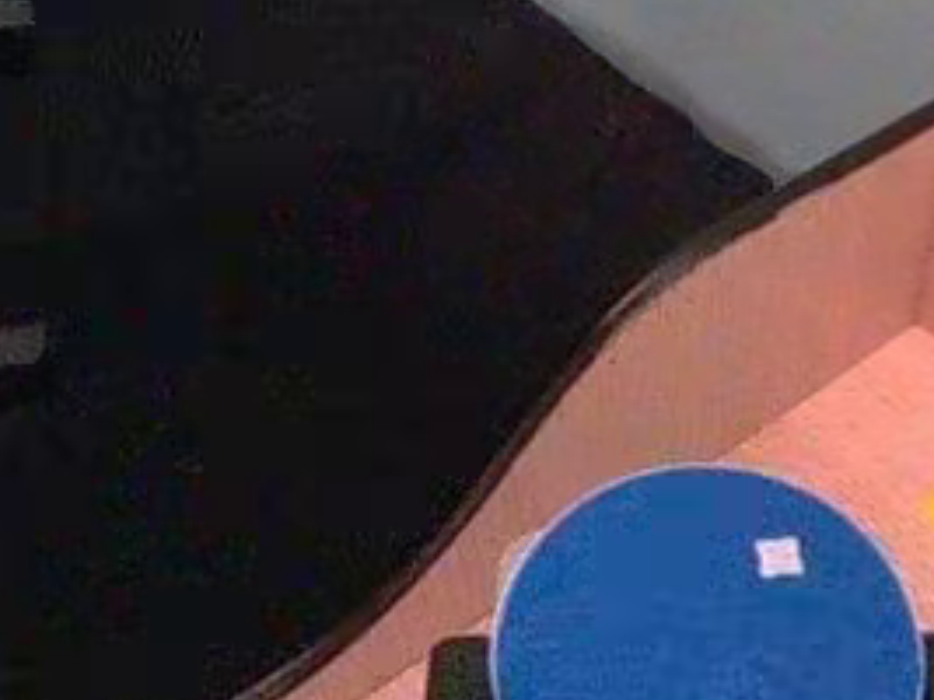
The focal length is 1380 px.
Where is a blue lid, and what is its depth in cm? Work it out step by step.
Position in the image: (708, 645)
Opposite edges: (494, 665), (921, 665)
Span in the image = 921 − 494 = 427 px
Physical span ≈ 4.5 cm
Depth = focal length × physical span / span in the image = 1380 × 4.5 / 427 = 14.5 cm
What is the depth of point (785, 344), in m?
0.26
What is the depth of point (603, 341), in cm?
22.5
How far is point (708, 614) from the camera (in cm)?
14.8
